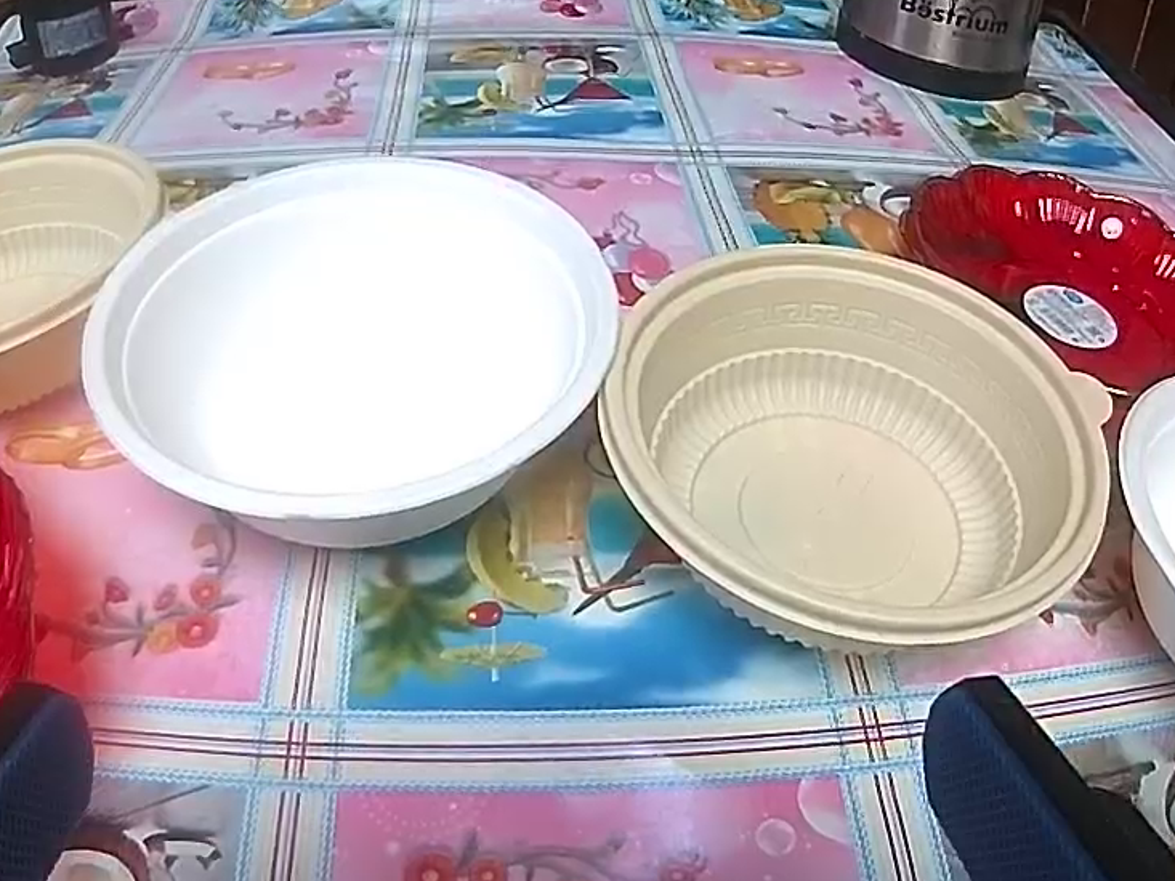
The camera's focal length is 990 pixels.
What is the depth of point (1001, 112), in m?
0.505
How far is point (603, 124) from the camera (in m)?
0.468
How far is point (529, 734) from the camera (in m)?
0.231
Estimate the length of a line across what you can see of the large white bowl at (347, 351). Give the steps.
Physical size ≈ 14.5 cm
Opposite edges: (82, 353), (614, 353)
Size in pixels = 614 − 82 = 532 px
